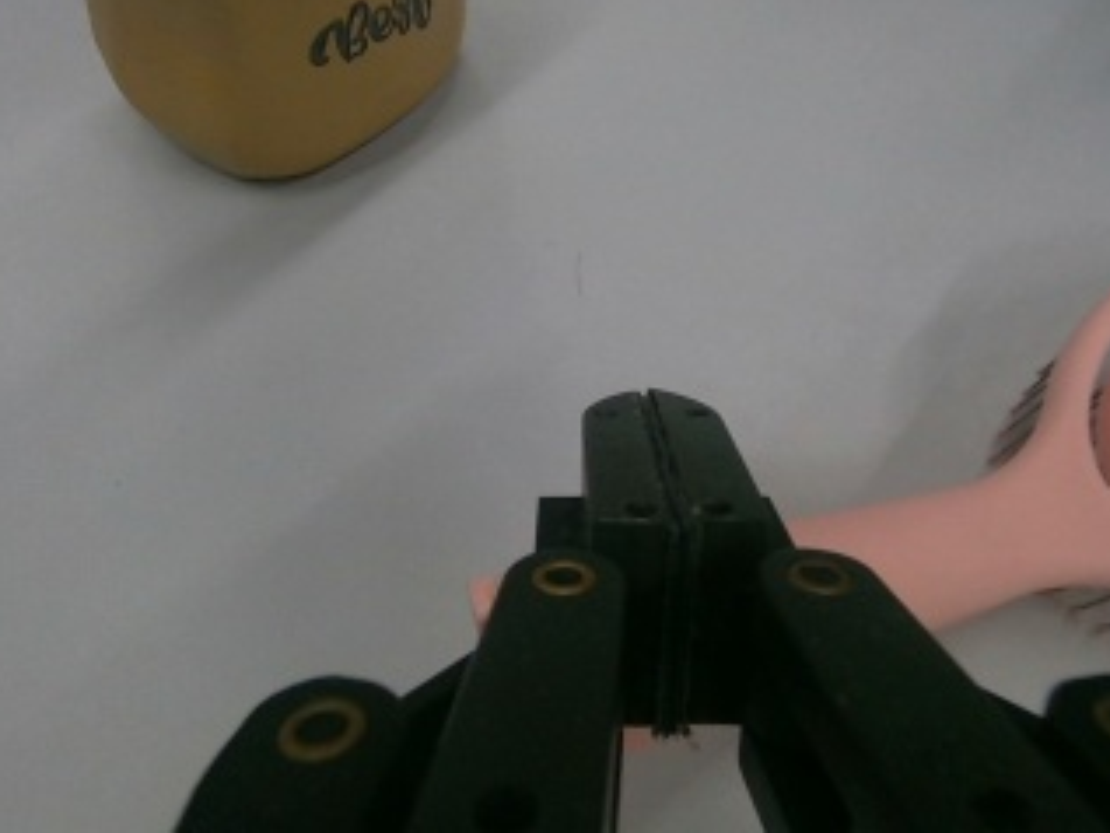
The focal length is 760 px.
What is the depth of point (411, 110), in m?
0.187
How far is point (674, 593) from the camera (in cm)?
7.8
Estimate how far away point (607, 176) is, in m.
0.186
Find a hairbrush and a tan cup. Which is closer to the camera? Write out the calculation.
Hairbrush: pixel (943, 533), depth ~ 12.3 cm
Tan cup: pixel (278, 82), depth ~ 15.4 cm
Depths: 12.3 < 15.4
Closer: hairbrush
